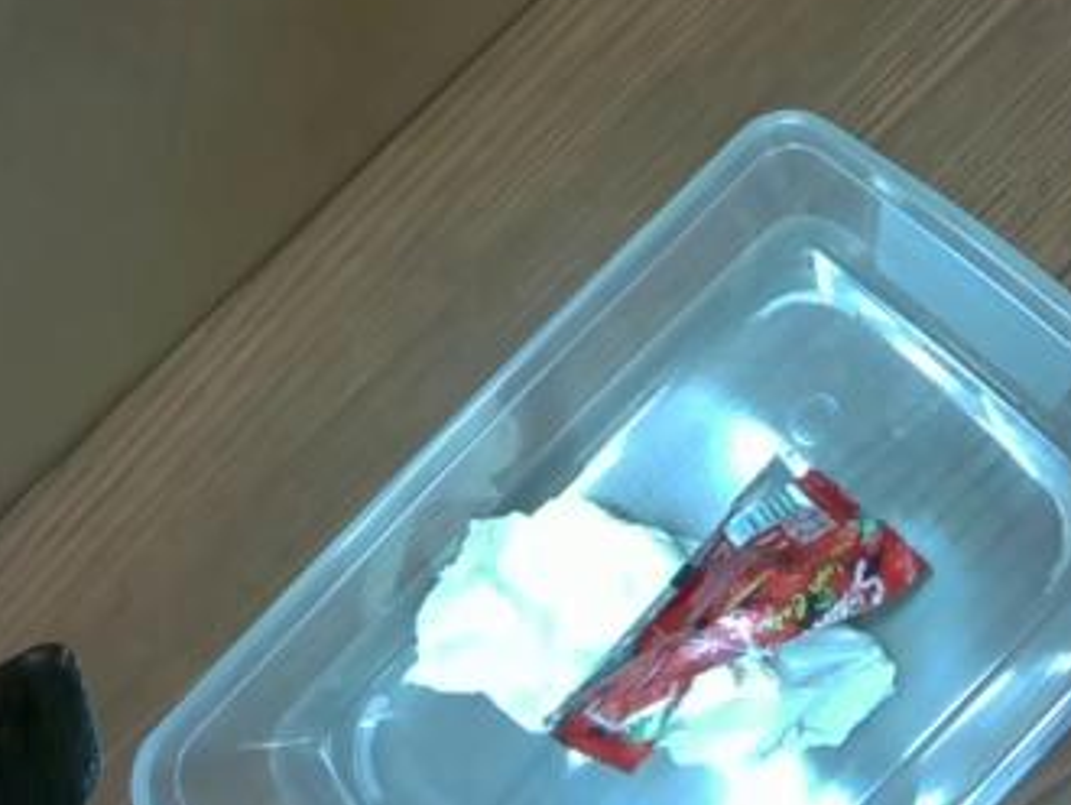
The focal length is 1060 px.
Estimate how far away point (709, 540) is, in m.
0.383
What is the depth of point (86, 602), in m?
0.485
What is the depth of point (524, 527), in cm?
39.5
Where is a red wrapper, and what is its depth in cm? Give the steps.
Position in the image: (800, 566)
Edge pixels: (606, 761), (856, 511)
Size in the image = √((856 - 606)² + (761 - 511)²) = 354 px
Actual size ≈ 12.2 cm
Distance = focal length · actual size / size in the image = 1060 · 12.2 / 354 = 36.5 cm
